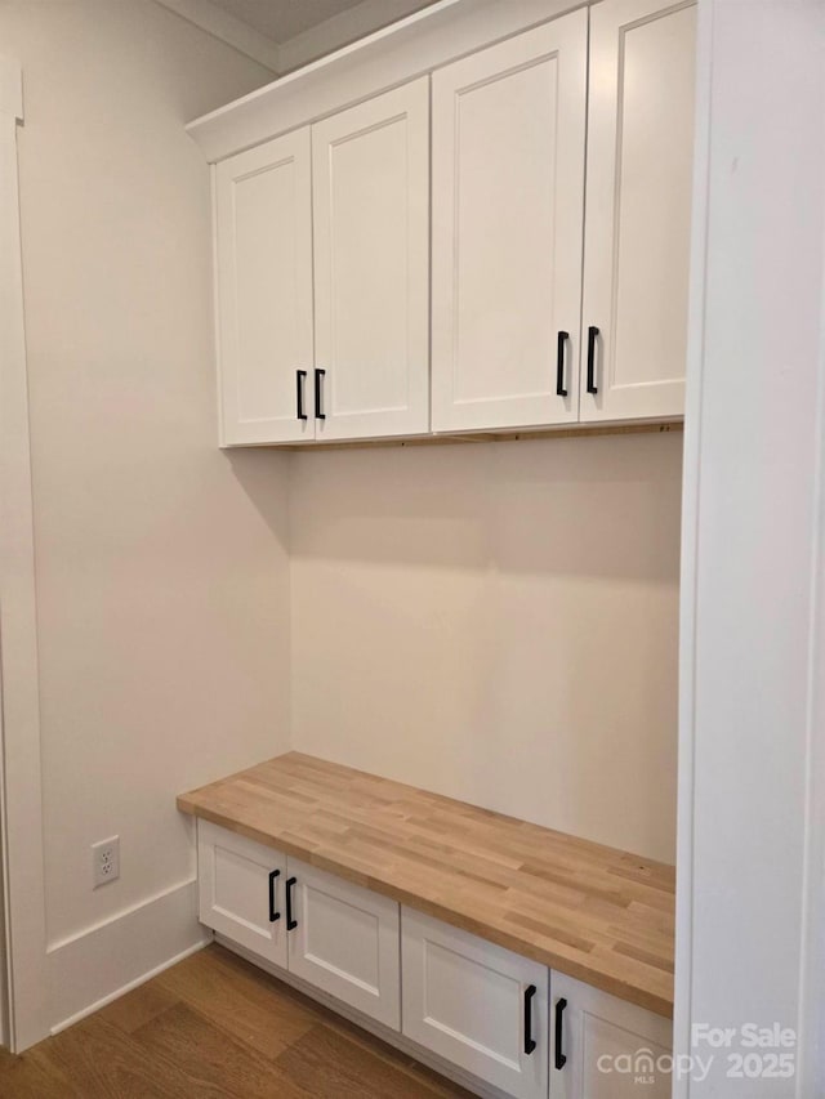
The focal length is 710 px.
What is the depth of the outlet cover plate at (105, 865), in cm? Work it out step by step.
Edges: (106, 839), (105, 886)
Actual size ≈ 13.3 cm
Apparent size = sqrt((106 - 105)^2 + (886 - 839)^2) = 47 px
Depth = focal length * actual size / apparent size = 710 * 13.3 / 47 = 200.9 cm
